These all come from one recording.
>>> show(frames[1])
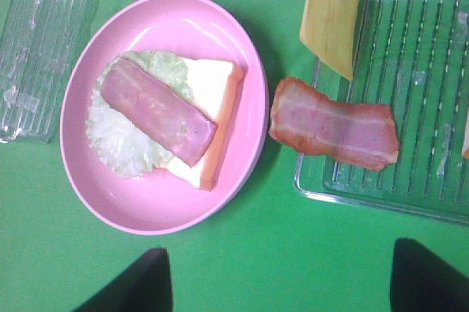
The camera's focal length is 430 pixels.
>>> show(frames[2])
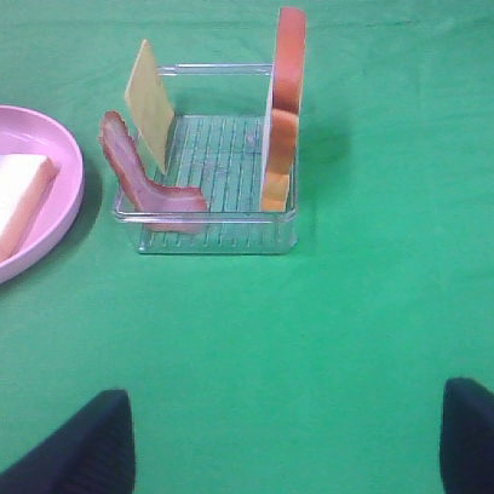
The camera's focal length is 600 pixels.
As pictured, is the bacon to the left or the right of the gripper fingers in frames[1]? right
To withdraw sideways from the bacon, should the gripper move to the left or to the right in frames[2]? right
